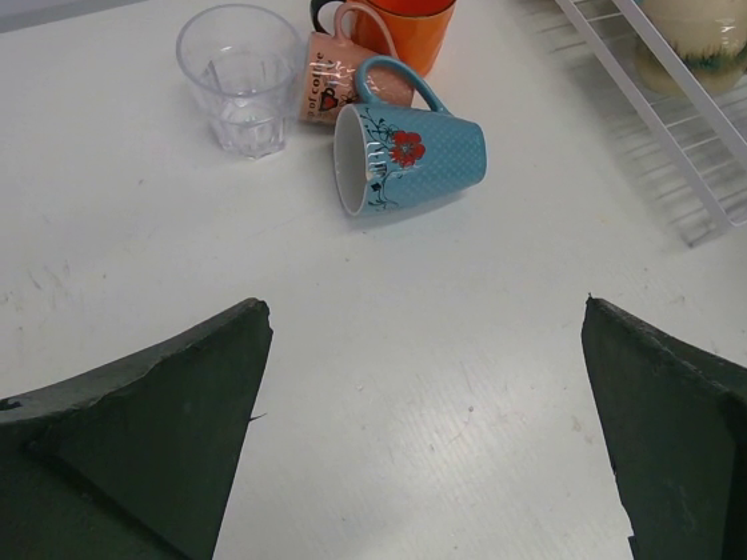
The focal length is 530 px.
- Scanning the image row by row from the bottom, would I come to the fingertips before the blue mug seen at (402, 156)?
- Yes.
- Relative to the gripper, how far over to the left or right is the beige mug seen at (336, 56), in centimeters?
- Best guess: 7.3 cm to the left.
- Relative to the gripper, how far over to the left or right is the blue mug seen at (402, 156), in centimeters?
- Best guess: 2.0 cm to the left.
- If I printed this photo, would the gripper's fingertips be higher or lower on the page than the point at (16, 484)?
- The gripper's fingertips are higher in the photo.
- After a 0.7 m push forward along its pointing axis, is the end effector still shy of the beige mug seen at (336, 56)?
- no
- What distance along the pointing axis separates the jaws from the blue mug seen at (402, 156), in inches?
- 7.8 in ahead.
